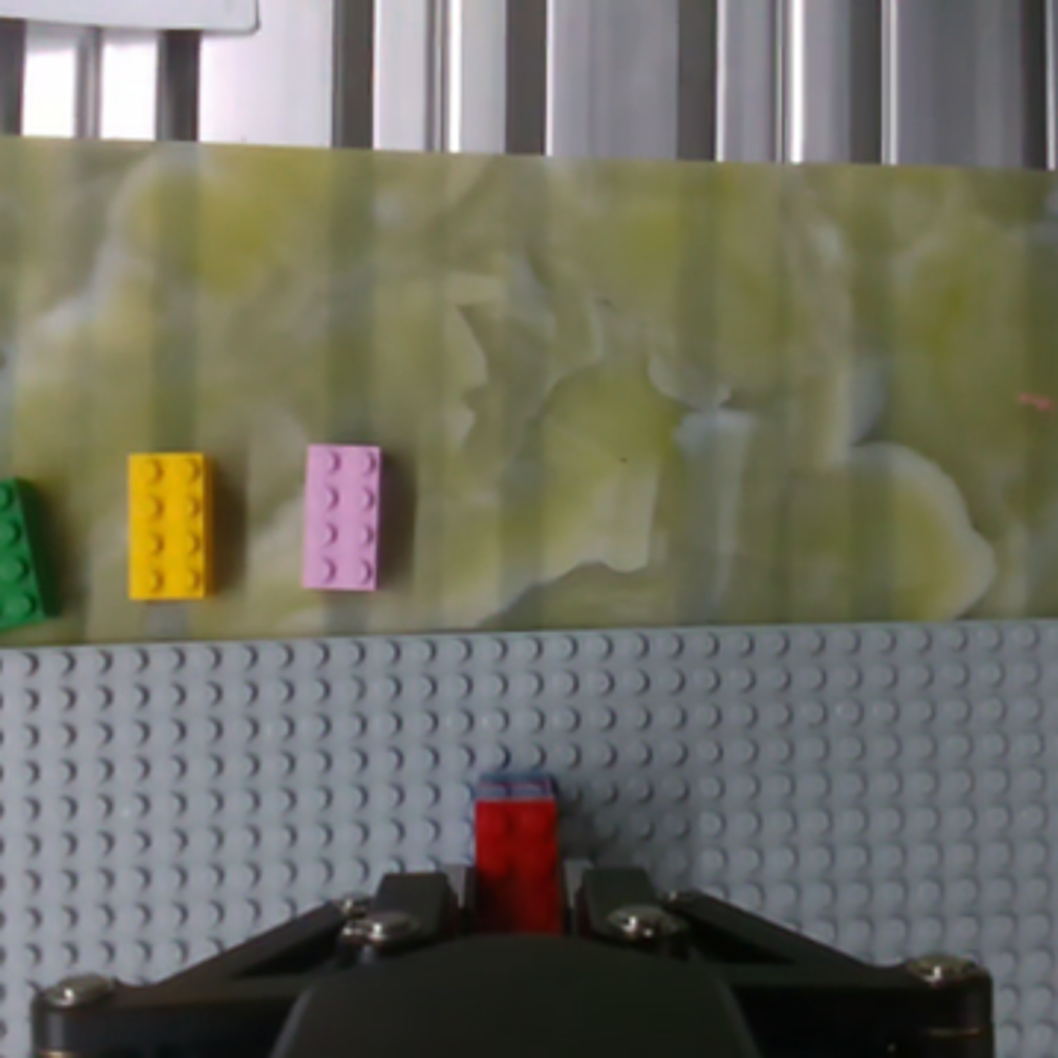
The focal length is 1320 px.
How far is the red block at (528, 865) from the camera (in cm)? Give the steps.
Real size ≈ 1.3 cm
Edges: (477, 869), (556, 864)
Size in the image = √((556 − 477)² + (869 − 864)²) = 79 px
Distance from the camera = focal length × real size / size in the image = 1320 × 1.3 / 79 = 21.7 cm
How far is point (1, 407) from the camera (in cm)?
29.7
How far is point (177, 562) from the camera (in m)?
0.29
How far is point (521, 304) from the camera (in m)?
0.30
